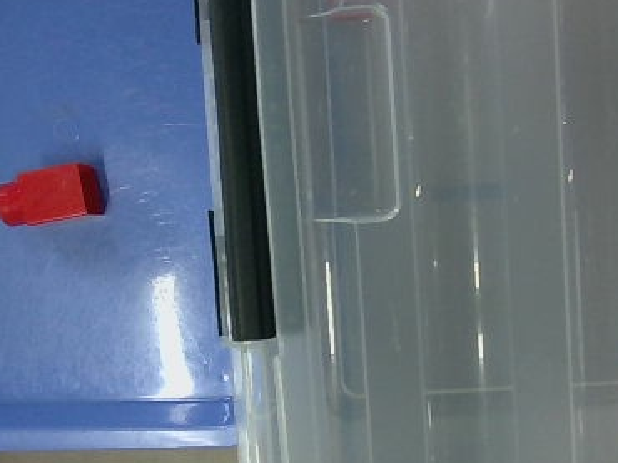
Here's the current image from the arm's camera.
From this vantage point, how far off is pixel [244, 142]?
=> That's 0.312 metres.
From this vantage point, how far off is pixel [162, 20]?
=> That's 0.486 metres.
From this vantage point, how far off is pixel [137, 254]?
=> That's 0.491 metres.
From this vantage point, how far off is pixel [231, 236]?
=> That's 0.312 metres.
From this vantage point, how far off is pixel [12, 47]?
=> That's 0.491 metres.
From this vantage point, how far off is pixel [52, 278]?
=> That's 0.494 metres.
